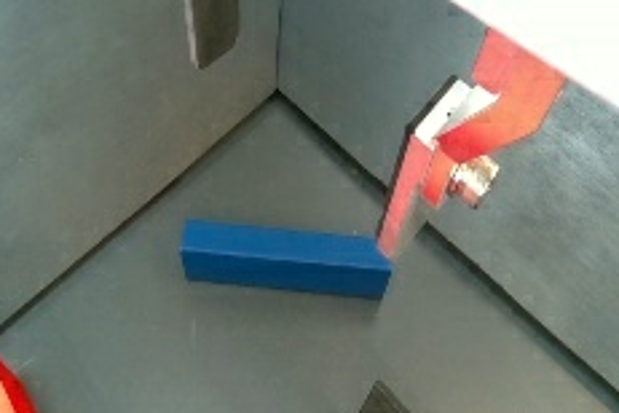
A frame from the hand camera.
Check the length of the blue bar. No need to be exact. 15 cm
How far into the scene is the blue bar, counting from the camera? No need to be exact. 30 cm
